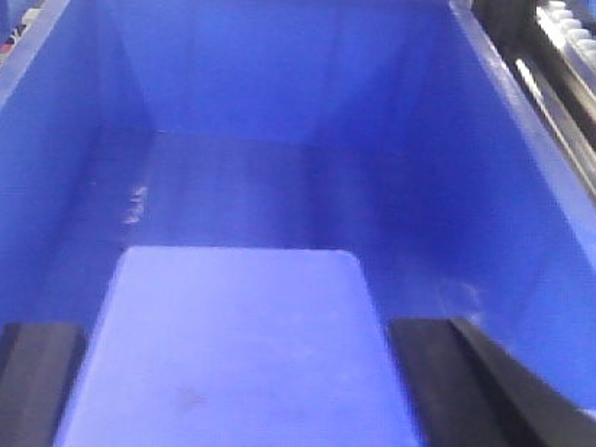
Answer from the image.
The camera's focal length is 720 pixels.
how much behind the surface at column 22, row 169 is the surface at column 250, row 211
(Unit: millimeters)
159 millimetres.
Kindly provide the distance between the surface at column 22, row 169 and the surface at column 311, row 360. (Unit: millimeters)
~445 millimetres
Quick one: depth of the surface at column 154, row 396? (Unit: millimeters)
Roughly 81 millimetres.
